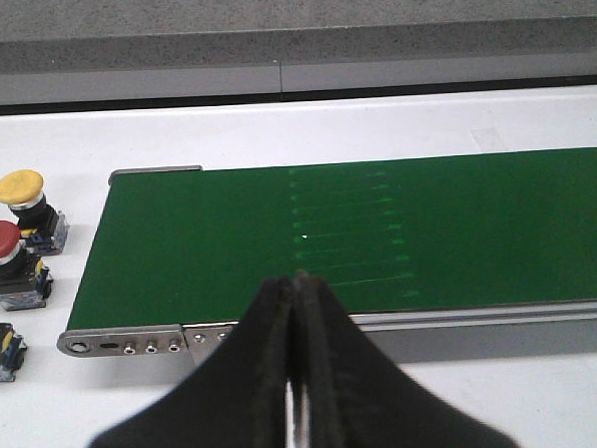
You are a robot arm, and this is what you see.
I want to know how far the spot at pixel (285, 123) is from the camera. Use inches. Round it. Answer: 23
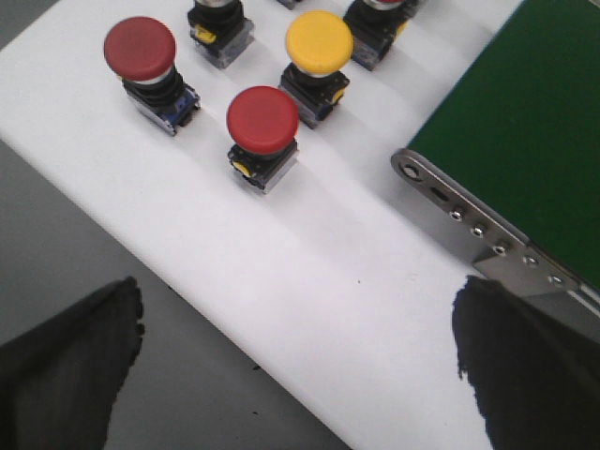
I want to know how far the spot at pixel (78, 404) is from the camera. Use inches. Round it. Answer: 3
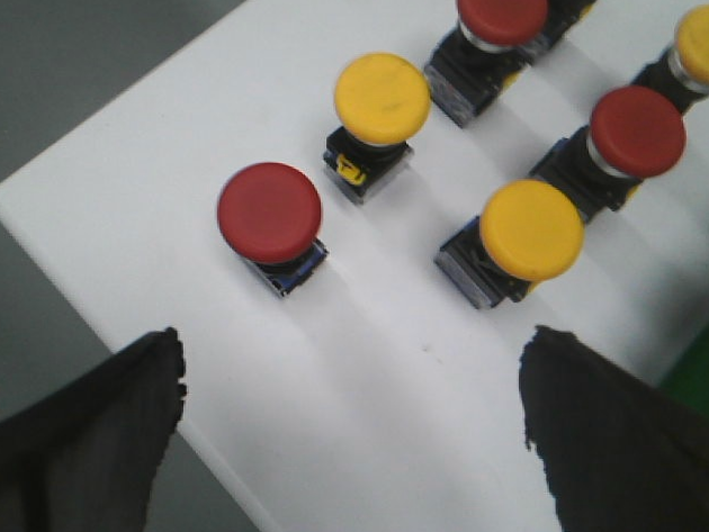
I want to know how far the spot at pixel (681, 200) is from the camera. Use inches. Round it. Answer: 12
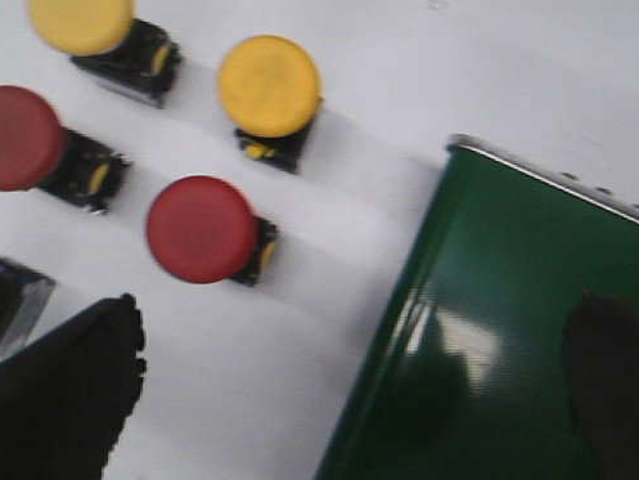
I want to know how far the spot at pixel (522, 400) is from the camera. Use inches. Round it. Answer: 9
